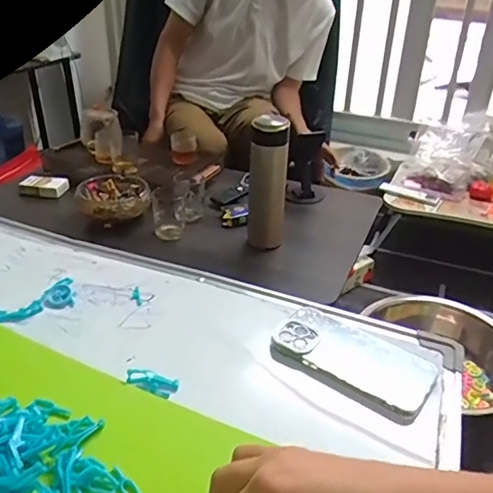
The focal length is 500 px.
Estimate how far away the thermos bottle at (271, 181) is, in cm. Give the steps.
Edges: (271, 113), (265, 249)
Actual size ≈ 23.6 cm
Size in the image = sqrt((271 - 265)^2 + (249 - 113)^2) = 136 px
Distance = focal length * actual size / size in the image = 500 * 23.6 / 136 = 86.8 cm
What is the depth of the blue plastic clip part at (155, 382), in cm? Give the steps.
Edges: (126, 372), (177, 389)
Actual size ≈ 5.2 cm
Size in the image = sqrt((177 - 126)^2 + (389 - 372)^2) = 54 px
Distance = focal length * actual size / size in the image = 500 * 5.2 / 54 = 48.1 cm
